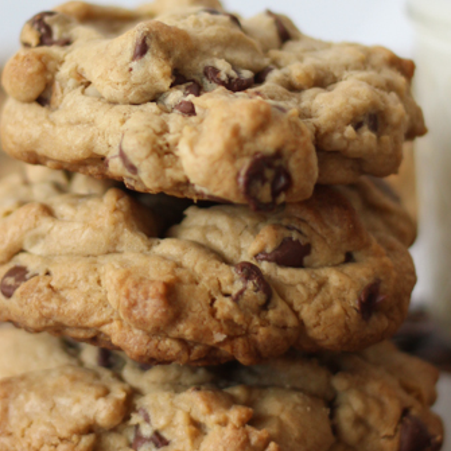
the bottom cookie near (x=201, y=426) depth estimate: 31.9 cm
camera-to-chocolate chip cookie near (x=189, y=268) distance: 31.6 cm
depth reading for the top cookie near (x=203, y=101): 31.1 cm
